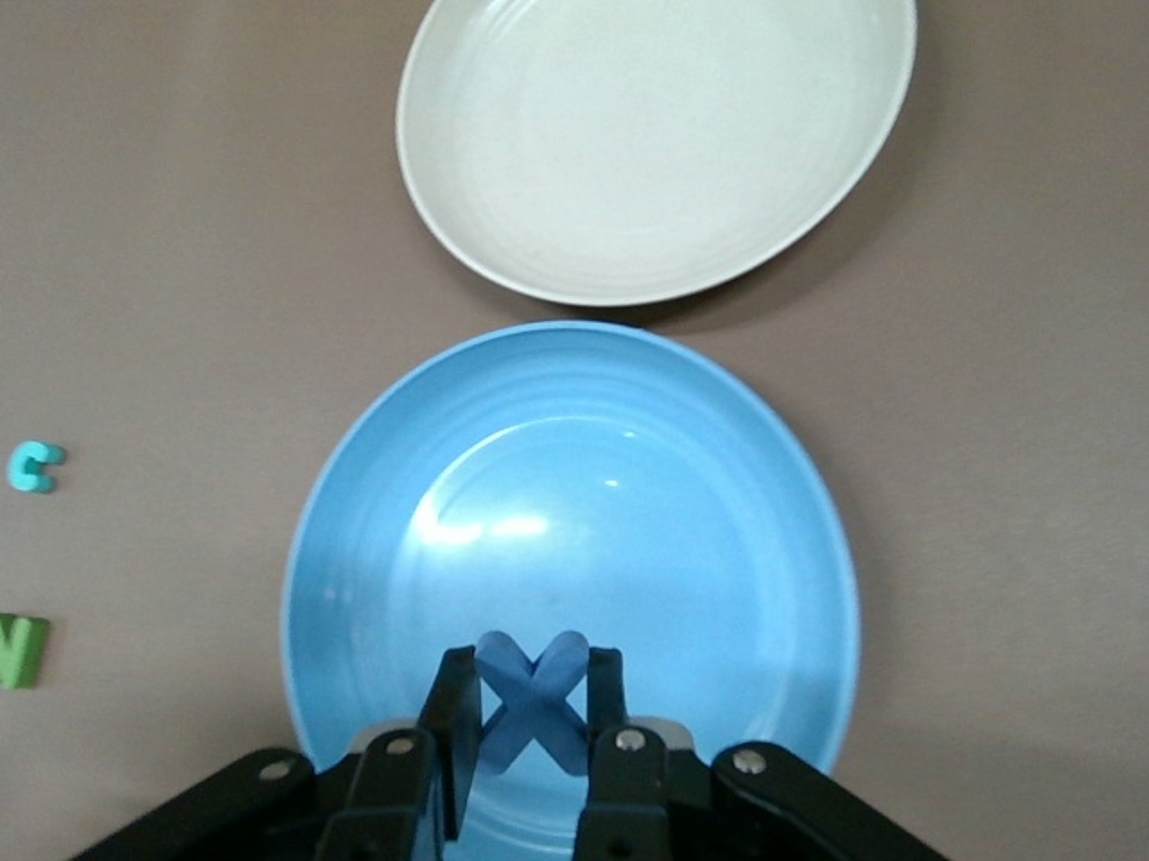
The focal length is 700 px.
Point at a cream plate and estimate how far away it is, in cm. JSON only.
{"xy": [656, 135], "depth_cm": 27.7}
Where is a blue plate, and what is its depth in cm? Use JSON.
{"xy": [571, 521], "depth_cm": 25.5}
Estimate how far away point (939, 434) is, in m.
0.228
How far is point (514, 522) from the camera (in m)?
0.260
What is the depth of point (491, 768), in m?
0.148
